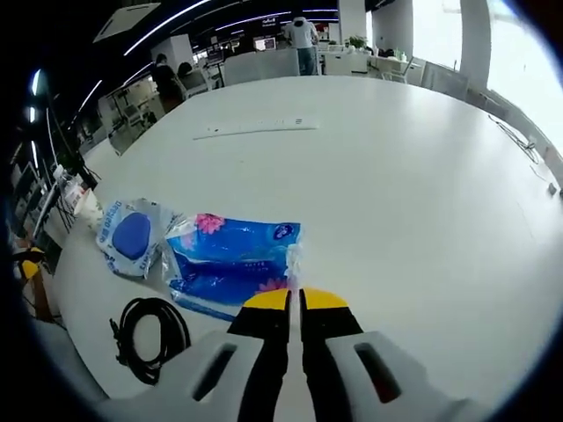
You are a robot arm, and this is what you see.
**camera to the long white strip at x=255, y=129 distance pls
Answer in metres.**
0.384 metres

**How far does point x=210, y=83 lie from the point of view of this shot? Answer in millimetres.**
2163 millimetres

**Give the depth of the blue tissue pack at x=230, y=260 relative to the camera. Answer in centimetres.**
15.9 centimetres

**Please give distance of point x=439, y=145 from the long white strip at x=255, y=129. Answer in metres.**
0.413 metres

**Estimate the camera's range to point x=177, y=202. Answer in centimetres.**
26.5 centimetres

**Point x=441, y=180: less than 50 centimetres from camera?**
yep

